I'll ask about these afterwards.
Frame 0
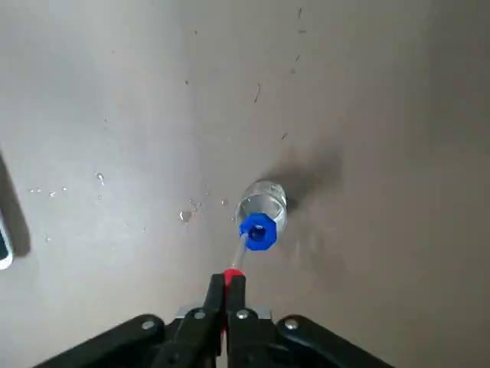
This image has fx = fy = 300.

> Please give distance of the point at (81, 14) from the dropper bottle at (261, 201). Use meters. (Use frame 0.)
About 0.305 metres.
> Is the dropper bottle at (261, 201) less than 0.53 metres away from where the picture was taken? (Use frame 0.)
Yes.
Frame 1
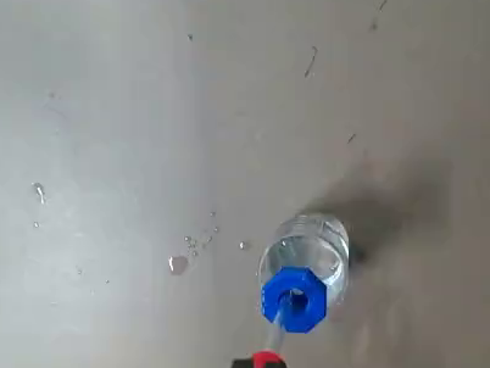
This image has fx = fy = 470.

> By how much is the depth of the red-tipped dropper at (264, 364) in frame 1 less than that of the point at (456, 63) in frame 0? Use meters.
0.182 metres.
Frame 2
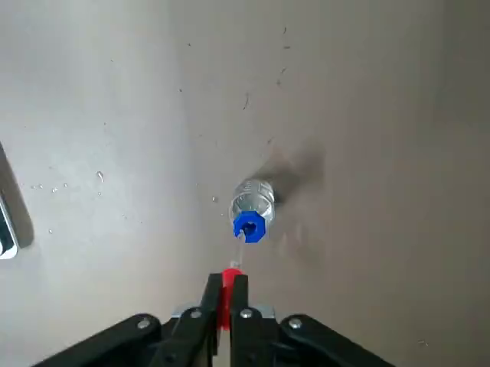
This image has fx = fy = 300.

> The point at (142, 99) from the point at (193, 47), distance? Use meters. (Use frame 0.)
About 0.088 metres.
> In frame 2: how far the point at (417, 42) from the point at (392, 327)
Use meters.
About 0.416 metres.
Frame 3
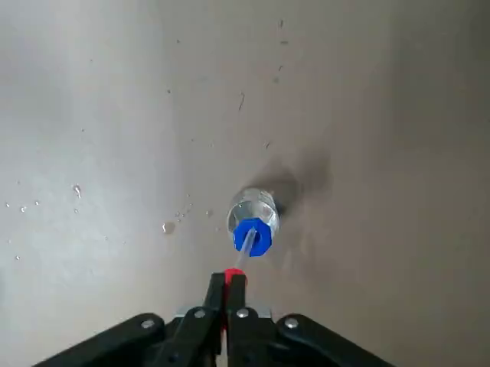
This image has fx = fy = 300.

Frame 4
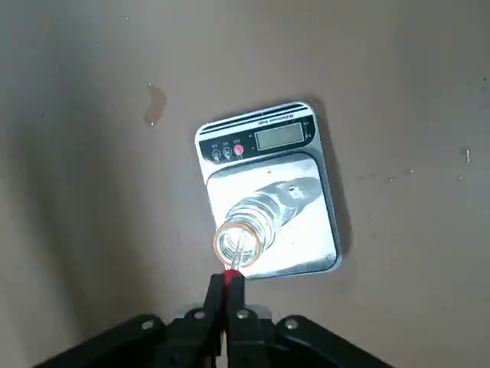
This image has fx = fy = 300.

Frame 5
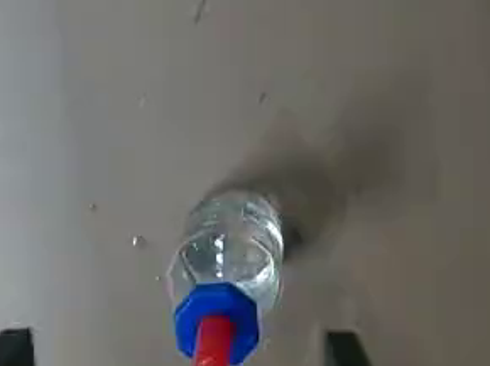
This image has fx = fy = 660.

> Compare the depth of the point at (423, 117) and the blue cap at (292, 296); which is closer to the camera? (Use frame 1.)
The blue cap at (292, 296).
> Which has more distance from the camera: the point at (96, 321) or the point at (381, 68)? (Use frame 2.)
The point at (96, 321).
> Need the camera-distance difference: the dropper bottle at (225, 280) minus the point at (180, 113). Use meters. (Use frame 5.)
About -0.067 metres.
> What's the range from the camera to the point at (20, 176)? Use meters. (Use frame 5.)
About 0.370 metres.
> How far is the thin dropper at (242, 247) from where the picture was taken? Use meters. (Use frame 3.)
About 0.252 metres.
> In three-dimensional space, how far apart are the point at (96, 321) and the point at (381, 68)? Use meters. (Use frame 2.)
About 0.583 metres.
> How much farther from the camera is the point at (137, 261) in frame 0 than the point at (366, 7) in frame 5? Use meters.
0.087 metres.
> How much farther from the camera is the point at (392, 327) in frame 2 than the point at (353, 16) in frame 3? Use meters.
0.144 metres.
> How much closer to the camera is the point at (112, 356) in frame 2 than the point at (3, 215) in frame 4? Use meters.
0.408 metres.
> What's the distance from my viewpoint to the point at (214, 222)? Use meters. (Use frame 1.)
About 0.360 metres.
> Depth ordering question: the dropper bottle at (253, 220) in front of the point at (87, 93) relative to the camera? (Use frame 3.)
Yes.
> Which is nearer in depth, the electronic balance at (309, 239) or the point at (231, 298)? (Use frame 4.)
The point at (231, 298).
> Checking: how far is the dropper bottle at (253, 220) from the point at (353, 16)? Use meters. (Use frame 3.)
About 0.254 metres.
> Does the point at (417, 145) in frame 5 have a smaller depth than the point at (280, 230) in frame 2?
Yes.
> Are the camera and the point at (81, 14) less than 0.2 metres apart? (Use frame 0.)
No.
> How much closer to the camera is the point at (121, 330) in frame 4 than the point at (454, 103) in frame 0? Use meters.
0.231 metres.
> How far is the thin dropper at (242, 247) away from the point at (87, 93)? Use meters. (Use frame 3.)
About 0.264 metres.
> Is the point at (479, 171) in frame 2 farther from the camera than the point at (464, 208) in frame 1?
Yes.
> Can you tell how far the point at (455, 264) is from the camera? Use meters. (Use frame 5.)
About 0.377 metres.
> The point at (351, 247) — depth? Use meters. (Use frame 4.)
About 0.368 metres.
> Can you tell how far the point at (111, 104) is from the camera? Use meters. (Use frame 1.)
About 0.363 metres.
